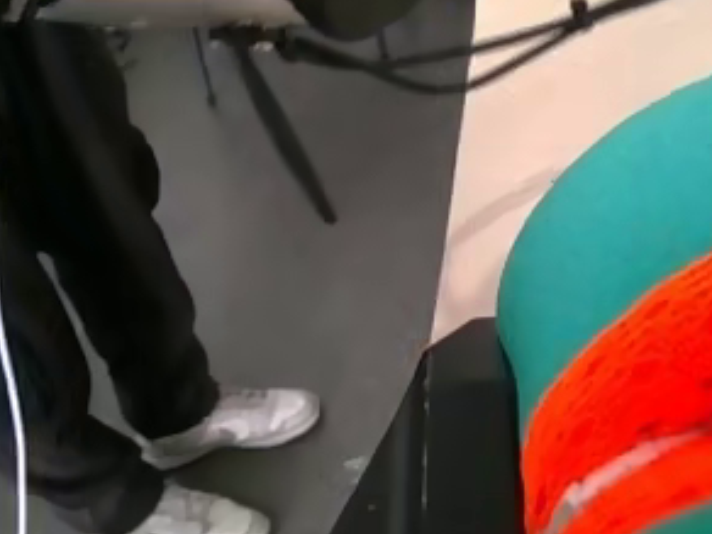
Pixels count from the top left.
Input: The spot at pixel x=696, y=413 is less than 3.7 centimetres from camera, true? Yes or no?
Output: No
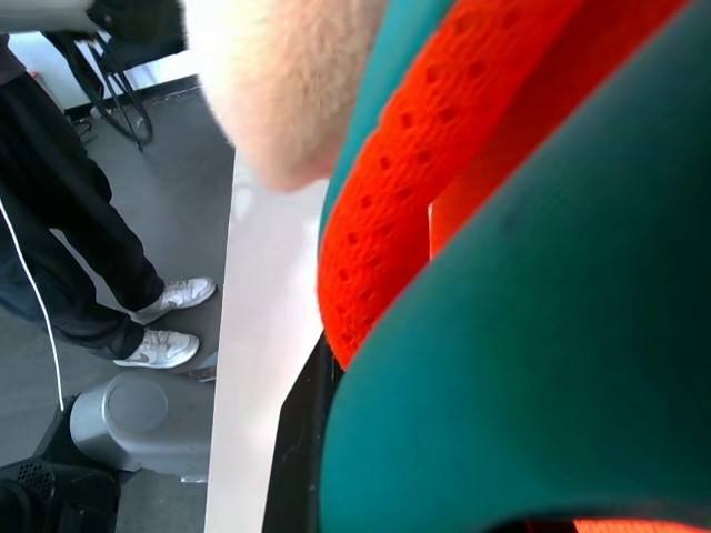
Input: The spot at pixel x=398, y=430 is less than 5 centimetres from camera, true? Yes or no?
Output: No
